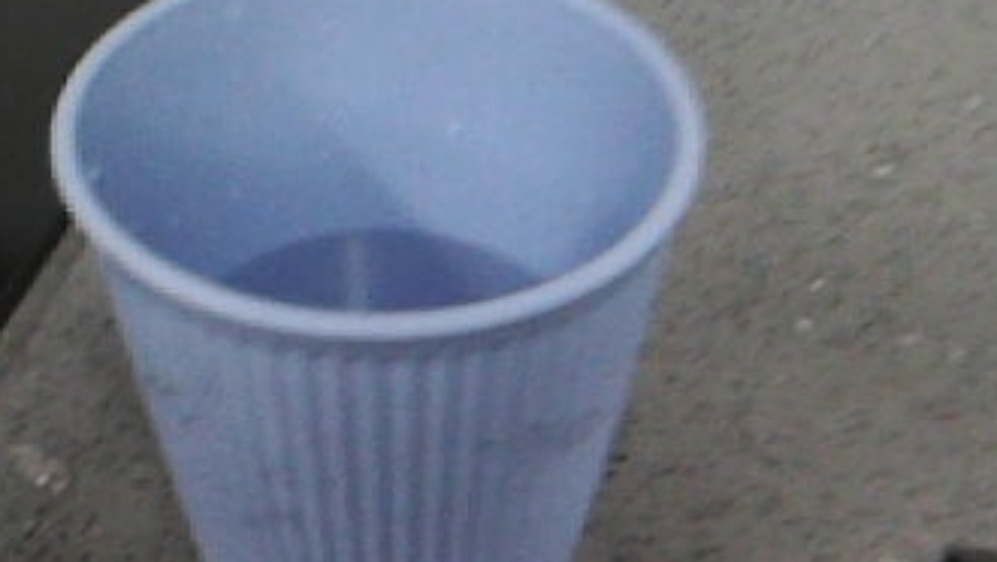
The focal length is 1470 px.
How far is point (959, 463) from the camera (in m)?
0.290
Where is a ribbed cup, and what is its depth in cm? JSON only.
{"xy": [376, 330], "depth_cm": 16.2}
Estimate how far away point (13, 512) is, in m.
0.277
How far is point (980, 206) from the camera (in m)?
0.349
